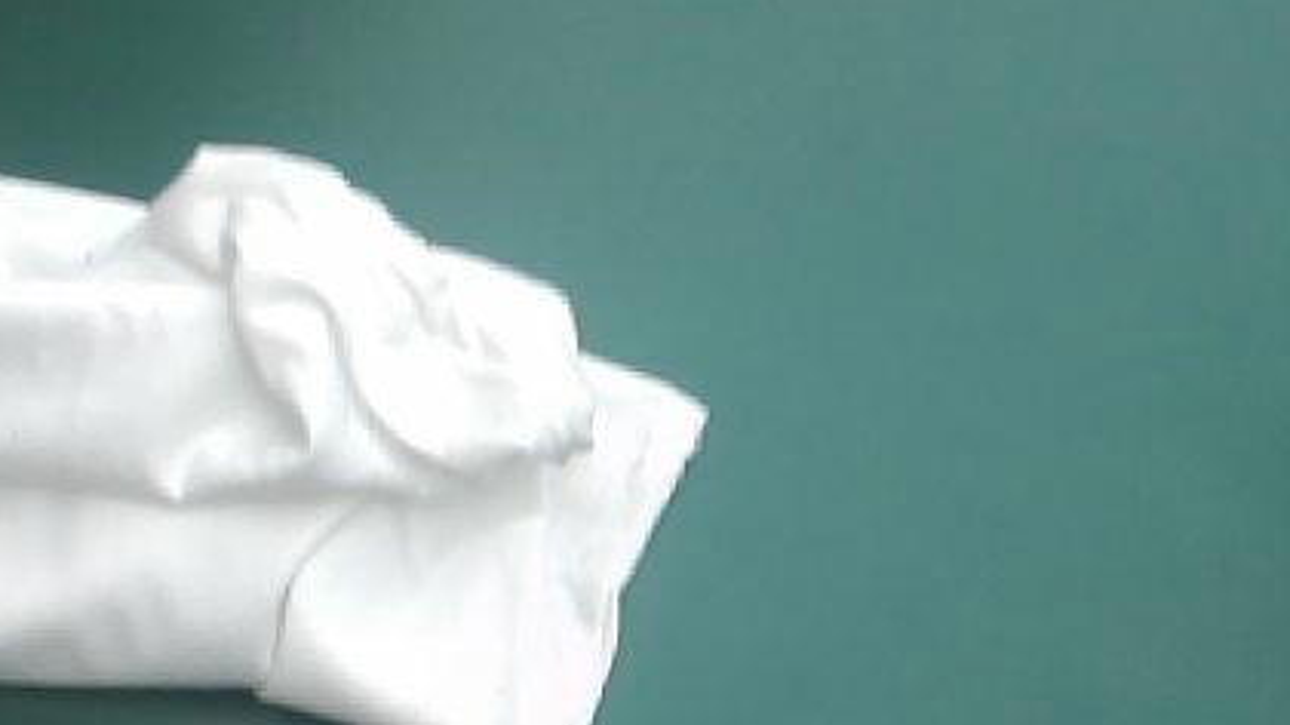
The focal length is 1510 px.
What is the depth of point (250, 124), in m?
0.417
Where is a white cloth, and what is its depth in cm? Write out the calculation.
Pixel: (225, 434)
Opposite edges: (115, 683), (178, 177)
Size in pixels = √((178 - 115)² + (683 - 177)²) = 510 px
True size ≈ 13.4 cm
Distance from the camera = focal length · true size / size in pixels = 1510 · 13.4 / 510 = 39.7 cm
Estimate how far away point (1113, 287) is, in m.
0.426
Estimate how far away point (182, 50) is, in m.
0.423
